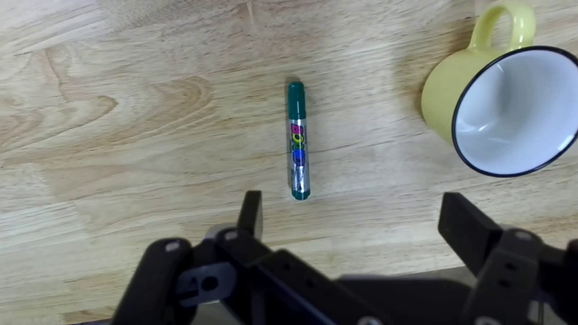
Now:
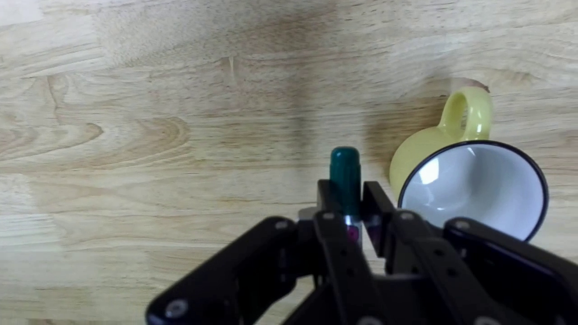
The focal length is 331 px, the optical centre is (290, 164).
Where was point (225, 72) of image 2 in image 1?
[244, 20]
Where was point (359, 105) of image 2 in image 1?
[386, 38]
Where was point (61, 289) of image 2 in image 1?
[93, 276]
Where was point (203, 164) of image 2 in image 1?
[231, 123]
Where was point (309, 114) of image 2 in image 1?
[336, 54]
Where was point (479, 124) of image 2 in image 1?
[521, 34]
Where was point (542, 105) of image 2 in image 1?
[562, 15]
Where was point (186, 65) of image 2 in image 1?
[201, 17]
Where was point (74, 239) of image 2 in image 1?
[100, 222]
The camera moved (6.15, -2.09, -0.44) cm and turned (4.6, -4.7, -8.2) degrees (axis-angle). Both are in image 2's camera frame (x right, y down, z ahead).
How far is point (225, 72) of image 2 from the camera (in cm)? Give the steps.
Match in image 1: (244, 20)
Lens distortion: small
With the camera's turn undone = (244, 20) rotated by (-4.6, 4.7, 8.2) degrees = (291, 48)
Disparity in x = 291 - 225 = 66 px
Pixels from centre = 291 - 290 = 1 px
Depth = (focal length * move right - pixels from centre * move ahead) / disparity = (331 * 6.15 - 1 * (-0.44)) / 66 = (2035.65 - (-0.44)) / 66 = 2036.09 / 66 = 30.8 cm
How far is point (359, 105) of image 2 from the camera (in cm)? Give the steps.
Match in image 1: (386, 38)
Lens distortion: small
With the camera's turn undone = (386, 38) rotated by (-4.6, 4.7, 8.2) degrees = (429, 81)
Disparity in x = 429 - 359 = 70 px
Pixels from centre = 429 - 290 = 139 px
Depth = (focal length * move right - pixels from centre * move ahead) / disparity = (331 * 6.15 - 139 * (-0.44)) / 70 = (2035.65 - (-61.16)) / 70 = 2096.81 / 70 = 30.0 cm
